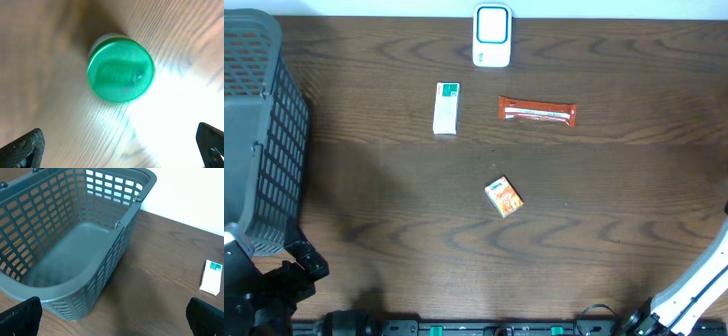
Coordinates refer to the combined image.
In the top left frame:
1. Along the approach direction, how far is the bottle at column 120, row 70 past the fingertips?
2.7 inches in the pointing direction.
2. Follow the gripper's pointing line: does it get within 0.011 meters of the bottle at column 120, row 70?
no
